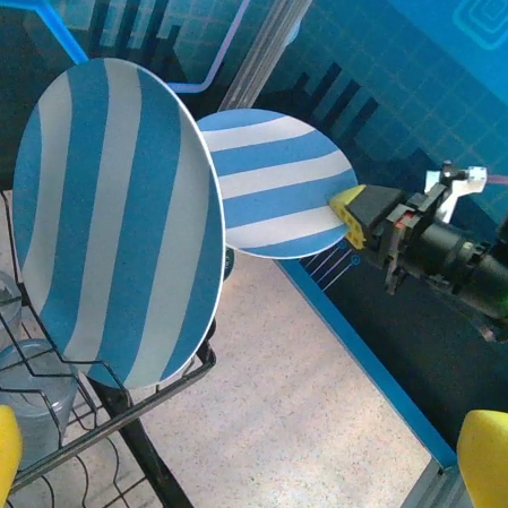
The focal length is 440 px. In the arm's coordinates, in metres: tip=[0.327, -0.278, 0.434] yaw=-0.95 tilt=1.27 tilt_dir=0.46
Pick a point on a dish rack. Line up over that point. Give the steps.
Dish rack: at (146, 458)
Spot straight below the gripper: below the picture
Offset right in the picture ~ 0.087 m
Offset up in the picture ~ 0.128 m
Picture right, in the arm's axes = (cos(yaw), sin(yaw)) = (cos(-0.95), sin(-0.95)) = (0.582, -0.813)
Picture up, in the arm's axes = (-sin(yaw), cos(yaw)) = (0.813, 0.582)
Move = offset right * picture right + offset up * picture up = 0.087 * (0.582, -0.813) + 0.128 * (0.813, 0.582) = (0.155, 0.004) m
New position = tip + move = (0.327, -0.278) + (0.155, 0.004) = (0.482, -0.274) m
Length of the move = sqrt(0.155**2 + 0.004**2) = 0.155 m
Lined up before moving (within 0.02 m)? 0.155 >= 0.02, so no
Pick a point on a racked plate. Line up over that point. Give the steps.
Racked plate: at (118, 226)
Spot straight below the gripper: below the picture
Offset right in the picture ~ -0.025 m
Offset up in the picture ~ 0.166 m
Picture right, in the arm's axes = (cos(yaw), sin(yaw)) = (cos(-0.95), sin(-0.95)) = (0.582, -0.813)
Picture up, in the arm's axes = (-sin(yaw), cos(yaw)) = (0.813, 0.582)
Move = offset right * picture right + offset up * picture up = -0.025 * (0.582, -0.813) + 0.166 * (0.813, 0.582) = (0.120, 0.117) m
New position = tip + move = (0.327, -0.278) + (0.120, 0.117) = (0.447, -0.161) m
Length of the move = sqrt(0.120**2 + 0.117**2) = 0.168 m
Lined up before moving (within 0.02 m)? 0.168 >= 0.02, so no
